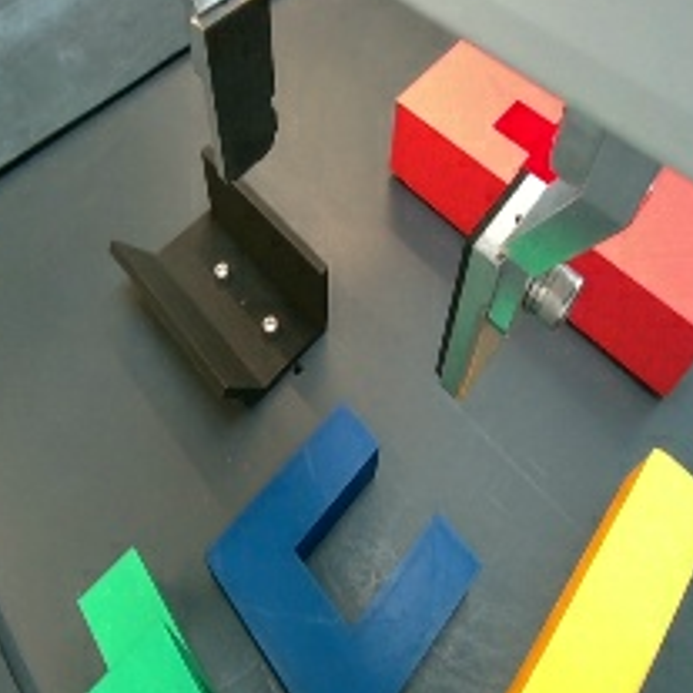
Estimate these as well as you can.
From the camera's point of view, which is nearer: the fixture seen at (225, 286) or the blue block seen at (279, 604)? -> the blue block
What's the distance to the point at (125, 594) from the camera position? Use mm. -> about 233 mm
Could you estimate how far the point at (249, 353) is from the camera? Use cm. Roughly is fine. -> about 34 cm
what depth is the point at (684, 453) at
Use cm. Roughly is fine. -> about 33 cm
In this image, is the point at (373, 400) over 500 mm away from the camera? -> no
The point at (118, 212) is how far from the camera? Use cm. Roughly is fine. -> about 40 cm
